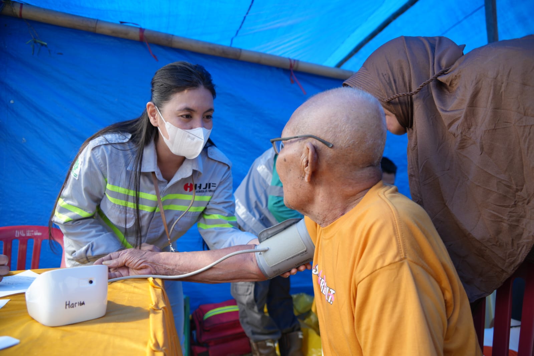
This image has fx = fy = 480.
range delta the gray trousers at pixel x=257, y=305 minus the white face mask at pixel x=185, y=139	47cm.
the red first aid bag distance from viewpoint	169cm.
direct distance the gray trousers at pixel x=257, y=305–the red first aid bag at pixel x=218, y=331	19cm.
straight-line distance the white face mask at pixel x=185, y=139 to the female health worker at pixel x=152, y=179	13cm.
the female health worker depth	117cm.
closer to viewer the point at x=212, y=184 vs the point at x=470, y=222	The point at x=470, y=222.
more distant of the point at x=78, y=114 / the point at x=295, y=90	The point at x=295, y=90.
